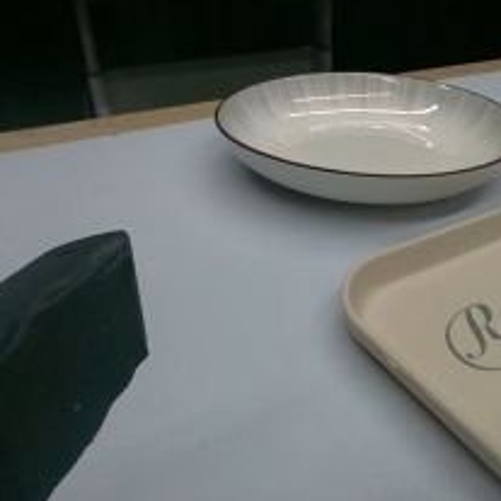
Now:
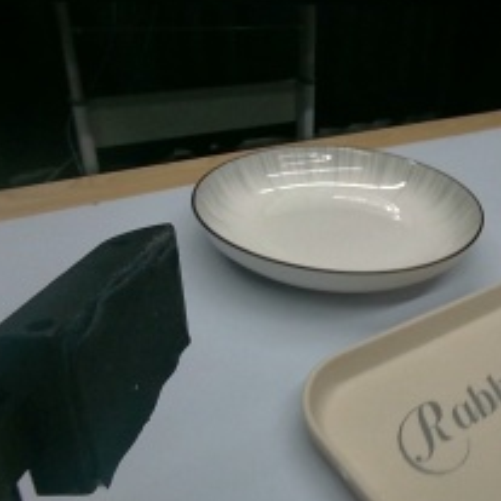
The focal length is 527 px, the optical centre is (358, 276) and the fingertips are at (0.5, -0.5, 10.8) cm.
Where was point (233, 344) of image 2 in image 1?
[263, 256]
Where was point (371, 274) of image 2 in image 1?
[409, 178]
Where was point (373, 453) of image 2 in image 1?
[422, 350]
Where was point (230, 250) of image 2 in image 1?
[256, 159]
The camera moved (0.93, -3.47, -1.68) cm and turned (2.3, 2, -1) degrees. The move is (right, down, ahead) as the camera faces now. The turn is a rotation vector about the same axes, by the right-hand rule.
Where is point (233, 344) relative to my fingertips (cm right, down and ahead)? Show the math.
Match in image 1: (263, 256)
Lens distortion: small
Corrected for the turn = (263, 256) rotated by (-2.3, -2, 1) degrees = (244, 275)
Shift in y = 275 − 344 = -69 px
Pixels from centre = 275 − 276 = -1 px
Depth = (focal length × move down − pixels from centre × move ahead) ÷ shift = (527 × (-3.47) − (-1) × (-1.68)) ÷ (-69) = (-1828.69 − 1.68) ÷ (-69) = -1830.37 ÷ (-69) = 26.5 cm
Right of the camera = (x − centre x) × depth ÷ focal length = (233 − 358) × 26.5 ÷ 527 = -6.3 cm
Down from the camera = (y − centre y) × depth ÷ focal length = (344 − 276) × 26.5 ÷ 527 = 3.4 cm
Offset = (right, down, depth) − fingertips = (-6.3, 3.4, 26.5) − (0.5, -0.5, 10.8) = (-6.8, 3.9, 15.7) cm
Between the fingers? no
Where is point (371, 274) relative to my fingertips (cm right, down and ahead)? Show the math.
Match in image 1: (409, 178)
Lens distortion: small
Corrected for the turn = (409, 178) rotated by (-2.3, -2, 1) degrees = (392, 201)
Shift in y = 201 − 274 = -73 px
Pixels from centre = 201 − 276 = -75 px
Depth = (focal length × move down − pixels from centre × move ahead) ÷ shift = (527 × (-3.47) − (-75) × (-1.68)) ÷ (-73) = (-1828.69 − 126) ÷ (-73) = -1954.69 ÷ (-73) = 26.8 cm
Right of the camera = (x − centre x) × depth ÷ focal length = (371 − 358) × 26.8 ÷ 527 = 0.7 cm
Down from the camera = (y − centre y) × depth ÷ focal length = (274 − 276) × 26.8 ÷ 527 = -0.1 cm
Offset = (right, down, depth) − fingertips = (0.7, -0.1, 26.8) − (0.5, -0.5, 10.8) = (0.2, 0.4, 16.0) cm
Between the fingers? no
